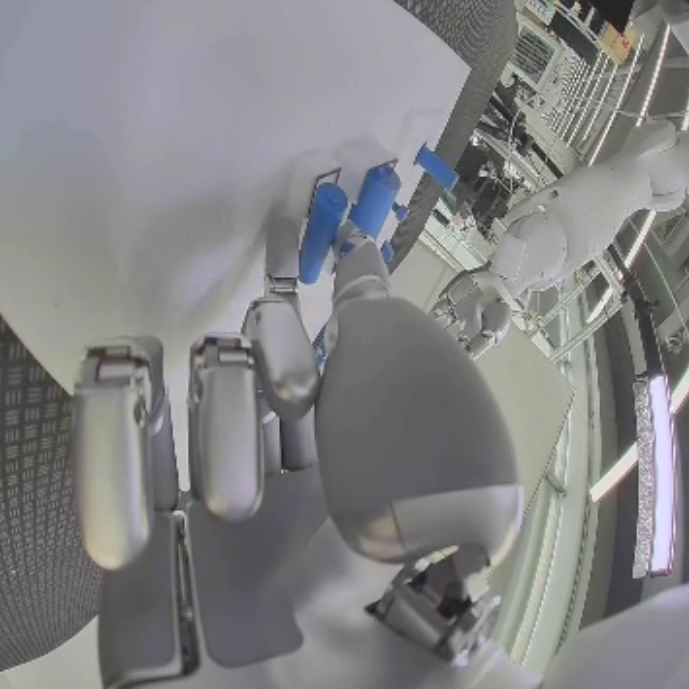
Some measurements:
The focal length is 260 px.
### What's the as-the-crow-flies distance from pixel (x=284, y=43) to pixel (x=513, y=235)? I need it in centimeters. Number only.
39.3

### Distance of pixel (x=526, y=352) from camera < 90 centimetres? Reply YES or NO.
NO

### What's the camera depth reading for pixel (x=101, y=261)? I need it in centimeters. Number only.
5.3

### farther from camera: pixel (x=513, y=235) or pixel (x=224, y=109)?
pixel (x=513, y=235)

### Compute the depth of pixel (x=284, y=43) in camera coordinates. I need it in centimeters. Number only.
5.9

